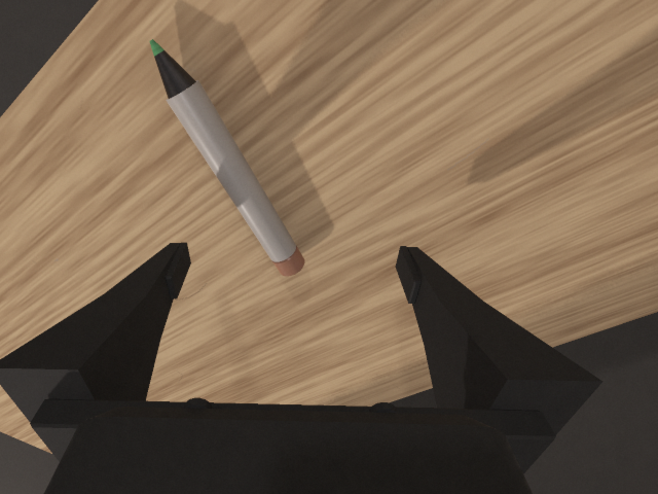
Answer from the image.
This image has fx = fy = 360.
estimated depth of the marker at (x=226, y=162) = 115 millimetres
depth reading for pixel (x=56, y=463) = 263 millimetres
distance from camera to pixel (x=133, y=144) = 120 millimetres
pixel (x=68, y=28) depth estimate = 98 millimetres
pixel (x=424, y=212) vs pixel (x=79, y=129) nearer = pixel (x=79, y=129)
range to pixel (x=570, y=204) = 149 millimetres
